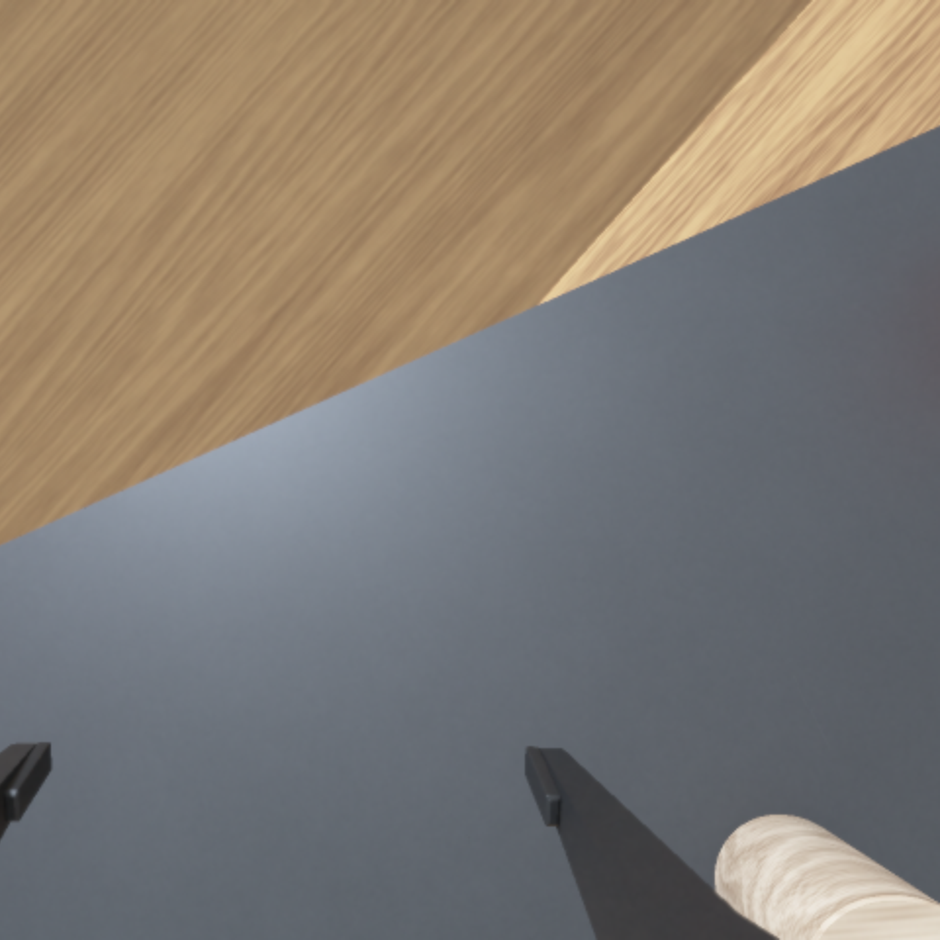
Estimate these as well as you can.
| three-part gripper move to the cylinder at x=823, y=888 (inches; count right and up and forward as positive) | +4, -2, +2 |
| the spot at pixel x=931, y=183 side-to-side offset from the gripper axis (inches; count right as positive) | +8 |
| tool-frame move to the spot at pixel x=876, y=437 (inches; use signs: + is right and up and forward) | +7, +1, +6 |
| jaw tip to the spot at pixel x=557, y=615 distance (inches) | 7 |
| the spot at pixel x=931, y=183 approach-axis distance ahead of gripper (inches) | 7 |
